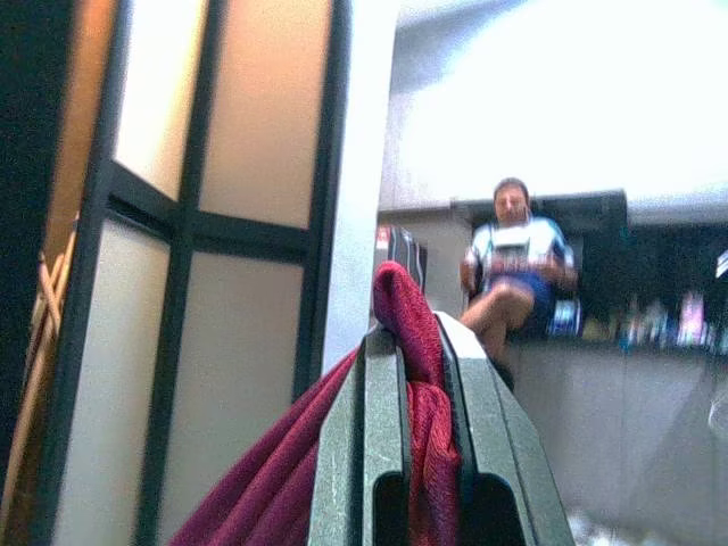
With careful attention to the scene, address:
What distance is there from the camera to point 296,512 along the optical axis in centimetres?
8.3

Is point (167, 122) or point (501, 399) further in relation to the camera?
point (167, 122)

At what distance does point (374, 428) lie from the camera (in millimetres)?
71

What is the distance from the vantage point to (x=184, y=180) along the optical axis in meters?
1.001

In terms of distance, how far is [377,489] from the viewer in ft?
0.212

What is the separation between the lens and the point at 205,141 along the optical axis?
1.026 metres

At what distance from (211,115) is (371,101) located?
46.6 centimetres

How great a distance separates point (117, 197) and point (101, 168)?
0.093 metres

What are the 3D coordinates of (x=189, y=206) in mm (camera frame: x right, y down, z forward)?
(-379, -138, 1005)

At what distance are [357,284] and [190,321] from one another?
0.453 meters

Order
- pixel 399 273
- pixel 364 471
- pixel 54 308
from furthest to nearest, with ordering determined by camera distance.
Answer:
pixel 54 308 > pixel 399 273 > pixel 364 471

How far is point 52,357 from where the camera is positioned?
2.148 ft

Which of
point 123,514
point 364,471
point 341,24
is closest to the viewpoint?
point 364,471

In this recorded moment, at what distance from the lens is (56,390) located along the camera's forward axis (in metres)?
0.654

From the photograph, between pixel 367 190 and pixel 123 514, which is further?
pixel 367 190

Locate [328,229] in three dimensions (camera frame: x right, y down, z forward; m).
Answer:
(-0.089, -0.102, 1.159)

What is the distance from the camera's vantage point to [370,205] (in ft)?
4.316

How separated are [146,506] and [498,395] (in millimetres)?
1064

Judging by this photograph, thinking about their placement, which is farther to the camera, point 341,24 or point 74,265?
point 341,24

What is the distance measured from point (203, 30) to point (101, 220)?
1.783 feet

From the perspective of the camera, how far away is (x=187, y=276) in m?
0.995

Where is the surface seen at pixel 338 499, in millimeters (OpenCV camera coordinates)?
(-3, 32, 64)

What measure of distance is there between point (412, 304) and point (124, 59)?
83.1 cm
